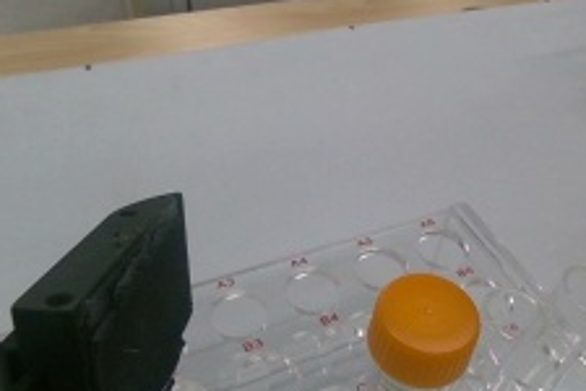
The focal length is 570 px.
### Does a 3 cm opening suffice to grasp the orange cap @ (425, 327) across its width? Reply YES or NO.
YES

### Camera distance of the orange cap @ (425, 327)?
4.2 in

